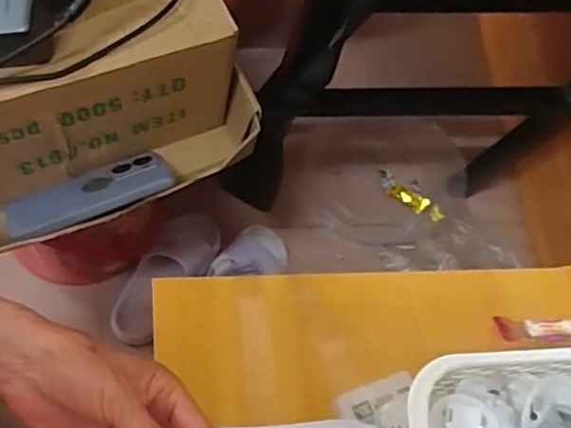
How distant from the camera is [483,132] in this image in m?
1.134

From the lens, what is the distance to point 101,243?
29.04 inches

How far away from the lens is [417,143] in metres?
1.077

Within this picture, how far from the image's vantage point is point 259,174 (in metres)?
0.750

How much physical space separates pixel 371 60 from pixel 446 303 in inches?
31.97

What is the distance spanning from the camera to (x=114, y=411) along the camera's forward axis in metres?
0.287

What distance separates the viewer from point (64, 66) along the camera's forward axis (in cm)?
48.1

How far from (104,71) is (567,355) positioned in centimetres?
36.7

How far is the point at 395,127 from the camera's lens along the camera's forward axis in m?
1.068

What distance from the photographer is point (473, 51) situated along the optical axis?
1.190 meters

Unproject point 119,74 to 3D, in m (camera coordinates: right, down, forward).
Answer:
(-0.138, -0.115, 0.486)

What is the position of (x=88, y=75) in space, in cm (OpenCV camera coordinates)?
(-16.1, -11.3, 47.1)

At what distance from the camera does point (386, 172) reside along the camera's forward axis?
106.1cm

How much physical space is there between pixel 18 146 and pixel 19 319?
253 mm

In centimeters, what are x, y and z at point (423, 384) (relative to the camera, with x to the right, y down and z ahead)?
(6.6, 8.6, 32.8)

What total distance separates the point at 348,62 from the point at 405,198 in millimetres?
309

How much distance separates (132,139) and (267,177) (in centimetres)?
21.0
